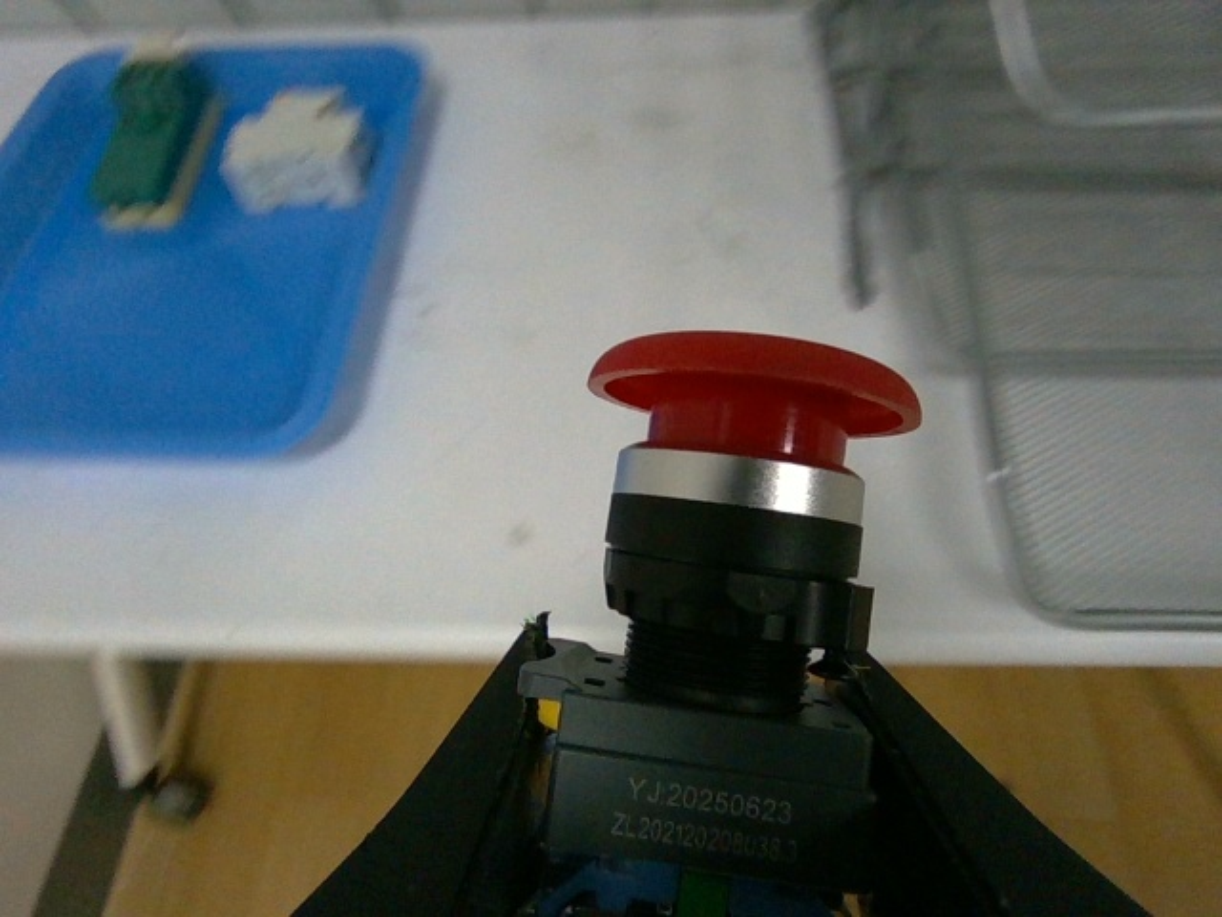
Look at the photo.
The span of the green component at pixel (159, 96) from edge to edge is 0.047 m.
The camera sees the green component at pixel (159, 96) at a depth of 0.491 m.
